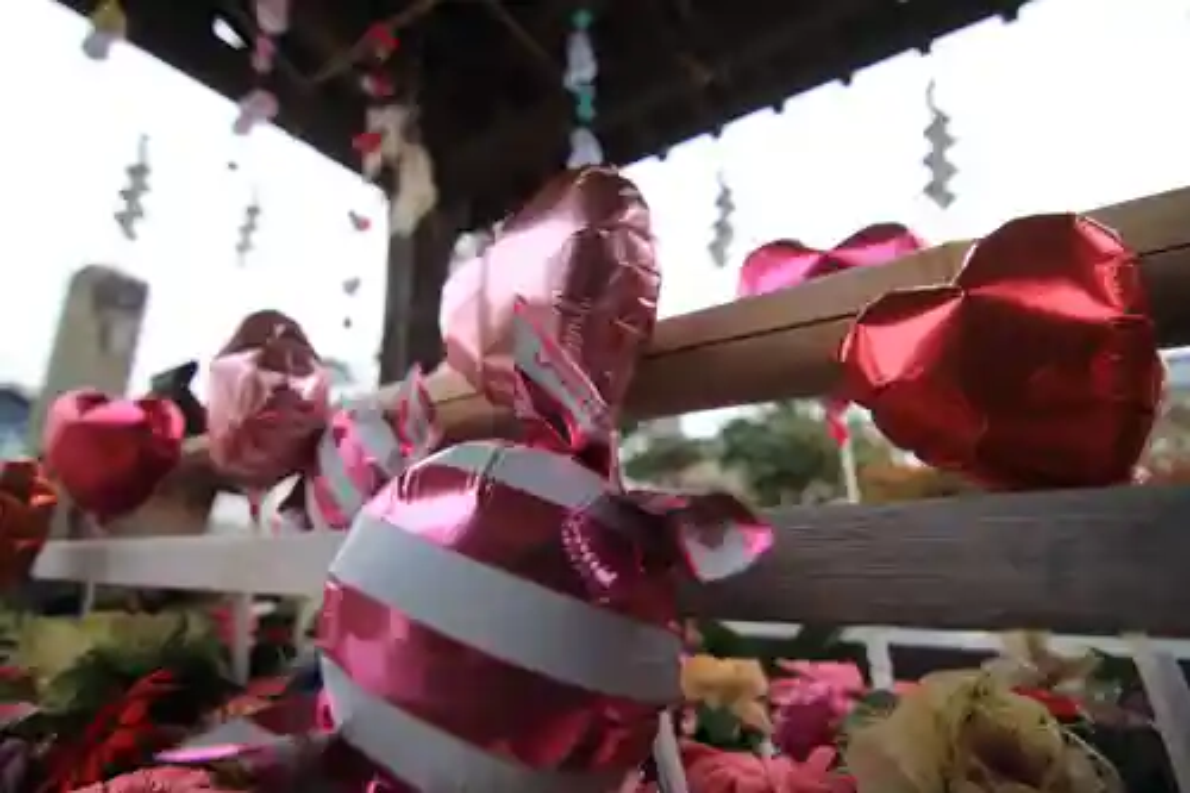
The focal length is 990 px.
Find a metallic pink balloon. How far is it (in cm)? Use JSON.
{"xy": [560, 277], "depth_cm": 67.5}
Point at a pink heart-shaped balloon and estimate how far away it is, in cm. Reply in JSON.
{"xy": [822, 263], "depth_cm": 82.3}
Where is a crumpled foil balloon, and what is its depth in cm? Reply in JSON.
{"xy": [520, 603], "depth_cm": 56.0}
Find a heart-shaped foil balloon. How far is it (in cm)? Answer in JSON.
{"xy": [1017, 360], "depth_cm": 58.0}
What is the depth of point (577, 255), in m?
0.671
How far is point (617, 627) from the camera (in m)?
0.571
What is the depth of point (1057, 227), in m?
0.592
